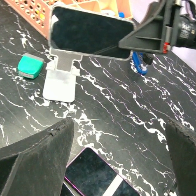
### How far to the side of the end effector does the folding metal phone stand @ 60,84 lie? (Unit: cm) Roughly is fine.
Left 14 cm

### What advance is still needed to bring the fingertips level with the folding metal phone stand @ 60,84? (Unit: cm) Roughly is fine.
Approx. 20 cm

